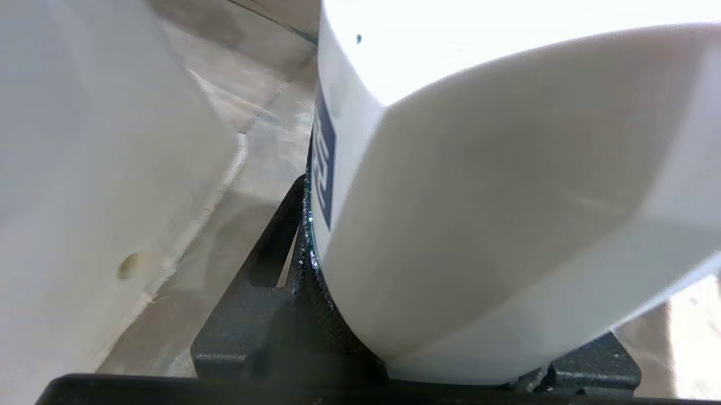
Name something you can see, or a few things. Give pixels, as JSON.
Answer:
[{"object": "white bottle", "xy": [495, 214]}]

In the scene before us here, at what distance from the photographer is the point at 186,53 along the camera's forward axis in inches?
14.16

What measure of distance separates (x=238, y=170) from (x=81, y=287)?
143 millimetres

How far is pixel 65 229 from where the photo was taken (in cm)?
16.5

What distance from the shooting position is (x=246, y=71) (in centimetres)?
36.3

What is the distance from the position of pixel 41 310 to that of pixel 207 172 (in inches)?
5.10

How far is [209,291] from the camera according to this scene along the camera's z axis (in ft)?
0.823

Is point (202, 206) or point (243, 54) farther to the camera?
point (243, 54)

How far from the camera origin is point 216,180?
28.4cm

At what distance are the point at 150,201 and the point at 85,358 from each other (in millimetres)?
96

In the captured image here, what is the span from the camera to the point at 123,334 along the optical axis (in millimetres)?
227

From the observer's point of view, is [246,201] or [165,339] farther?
[246,201]

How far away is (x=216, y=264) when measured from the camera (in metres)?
0.262

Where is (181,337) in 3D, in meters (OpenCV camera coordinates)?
(-0.118, 0.087, 0.233)

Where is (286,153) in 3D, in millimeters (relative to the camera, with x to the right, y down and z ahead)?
(-68, -44, 322)

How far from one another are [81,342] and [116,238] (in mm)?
61

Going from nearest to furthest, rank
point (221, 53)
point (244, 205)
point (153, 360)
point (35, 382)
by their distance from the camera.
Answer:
point (35, 382) < point (153, 360) < point (244, 205) < point (221, 53)

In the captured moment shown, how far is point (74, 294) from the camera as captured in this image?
0.182 m
